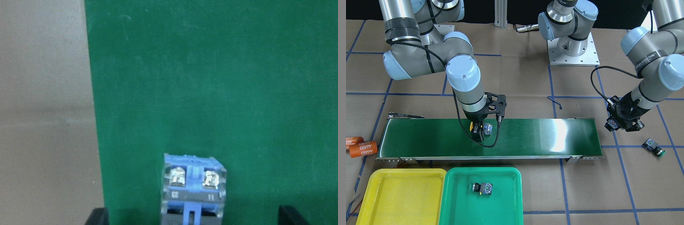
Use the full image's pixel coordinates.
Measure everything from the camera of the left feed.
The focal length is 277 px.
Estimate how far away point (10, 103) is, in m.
0.23
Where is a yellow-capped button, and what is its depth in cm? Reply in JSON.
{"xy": [193, 200], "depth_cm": 13.8}
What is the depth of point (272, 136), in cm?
15.6
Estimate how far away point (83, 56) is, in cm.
22.8
